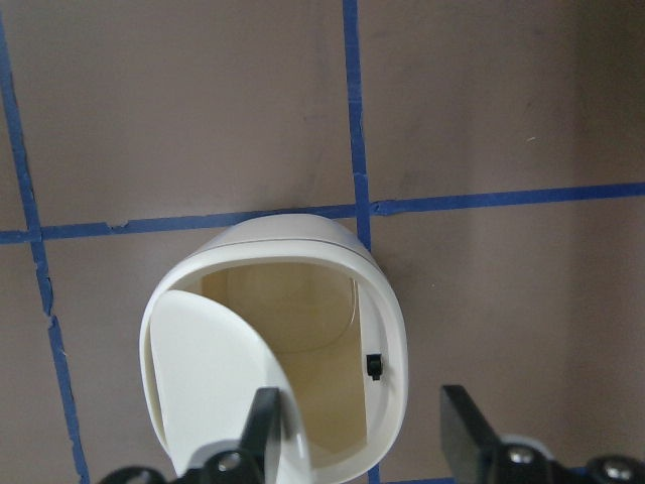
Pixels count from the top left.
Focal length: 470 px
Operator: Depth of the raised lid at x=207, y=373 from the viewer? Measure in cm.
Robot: 20.1 centimeters
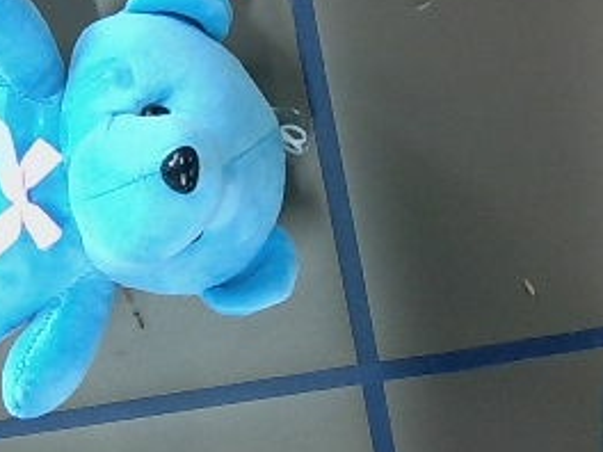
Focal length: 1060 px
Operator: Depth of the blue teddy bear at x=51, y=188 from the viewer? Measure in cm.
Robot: 40.9 centimeters
